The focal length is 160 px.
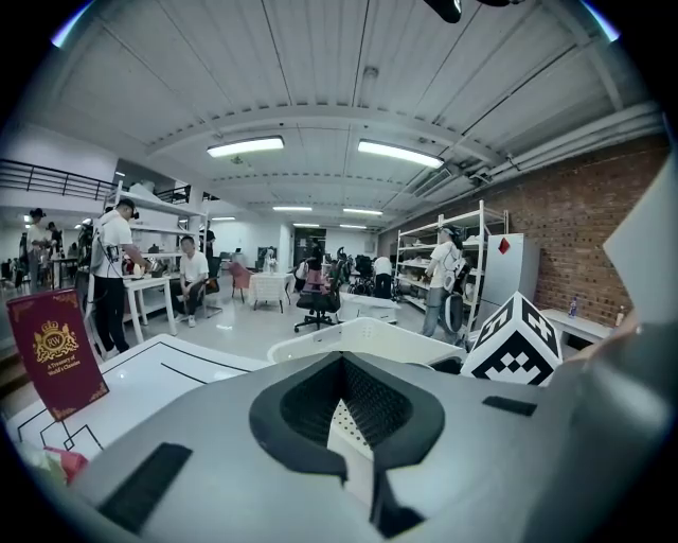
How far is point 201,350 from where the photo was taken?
1.167 feet

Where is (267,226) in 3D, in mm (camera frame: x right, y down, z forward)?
(-2218, -1523, 4669)

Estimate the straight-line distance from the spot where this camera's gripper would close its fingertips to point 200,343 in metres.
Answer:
2.296

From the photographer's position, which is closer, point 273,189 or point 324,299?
point 324,299

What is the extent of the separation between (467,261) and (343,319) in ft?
7.820

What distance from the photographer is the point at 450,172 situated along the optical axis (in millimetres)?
2108

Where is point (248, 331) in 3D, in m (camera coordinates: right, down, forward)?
(-1.248, 0.787, 1.991)

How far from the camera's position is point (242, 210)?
449.9 centimetres

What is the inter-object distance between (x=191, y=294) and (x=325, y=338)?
2.558 metres

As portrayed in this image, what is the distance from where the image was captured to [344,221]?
184.81 inches

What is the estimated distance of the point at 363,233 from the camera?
4864 millimetres

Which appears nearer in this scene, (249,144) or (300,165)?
(249,144)

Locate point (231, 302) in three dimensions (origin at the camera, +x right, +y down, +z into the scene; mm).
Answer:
(-2206, 577, 2932)

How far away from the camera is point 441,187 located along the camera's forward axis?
2714 millimetres

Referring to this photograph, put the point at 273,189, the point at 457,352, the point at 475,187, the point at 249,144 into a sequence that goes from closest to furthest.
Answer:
the point at 457,352 → the point at 249,144 → the point at 475,187 → the point at 273,189

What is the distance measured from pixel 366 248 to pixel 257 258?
134.84 inches

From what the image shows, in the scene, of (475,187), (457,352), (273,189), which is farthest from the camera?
(273,189)

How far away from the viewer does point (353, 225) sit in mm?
4659

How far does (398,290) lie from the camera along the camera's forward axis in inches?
167.48

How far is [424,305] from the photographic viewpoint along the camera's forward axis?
3.223 meters

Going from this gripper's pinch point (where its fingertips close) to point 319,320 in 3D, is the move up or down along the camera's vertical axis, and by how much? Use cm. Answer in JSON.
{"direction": "down", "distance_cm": 60.1}

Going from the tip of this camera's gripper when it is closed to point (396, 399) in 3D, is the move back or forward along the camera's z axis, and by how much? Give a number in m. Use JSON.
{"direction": "back", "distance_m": 0.053}

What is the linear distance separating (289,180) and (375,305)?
10.834 ft

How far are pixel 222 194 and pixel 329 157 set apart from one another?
10.869ft

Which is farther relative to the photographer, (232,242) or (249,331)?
(232,242)

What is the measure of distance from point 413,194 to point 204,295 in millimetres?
4627

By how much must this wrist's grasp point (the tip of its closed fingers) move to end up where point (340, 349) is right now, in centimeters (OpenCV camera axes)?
(-0.3, 10.4, 20.9)
